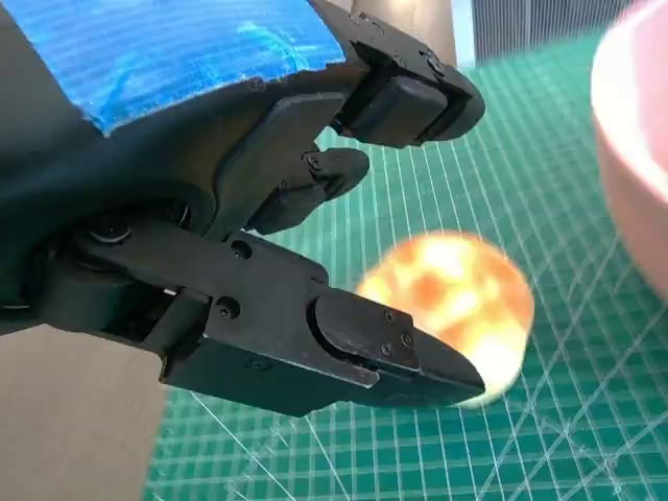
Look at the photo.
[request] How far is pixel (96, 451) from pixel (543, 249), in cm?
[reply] Approximately 26.1cm.
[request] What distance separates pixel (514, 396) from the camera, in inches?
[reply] Depth: 6.7in.
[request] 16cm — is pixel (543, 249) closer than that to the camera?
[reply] No
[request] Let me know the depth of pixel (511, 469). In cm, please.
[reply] Approximately 15.5cm.
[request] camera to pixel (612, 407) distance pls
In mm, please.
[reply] The camera is 158mm from pixel (612, 407).
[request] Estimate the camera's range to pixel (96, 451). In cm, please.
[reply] It's 22.0cm away.
